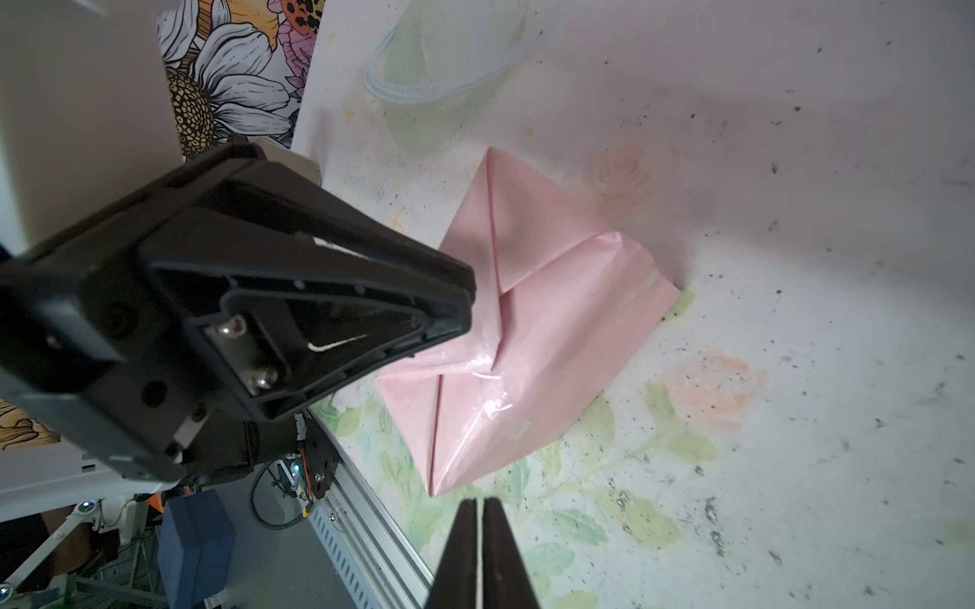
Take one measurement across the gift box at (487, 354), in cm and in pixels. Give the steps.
Physical size: about 13.1 cm
Edge pixels: (414, 458), (591, 211)
Size in pixels = sqrt((591 - 414)^2 + (458 - 211)^2) = 304 px
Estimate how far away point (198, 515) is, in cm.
62.9
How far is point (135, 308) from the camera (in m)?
0.08
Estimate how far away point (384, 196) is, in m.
0.41
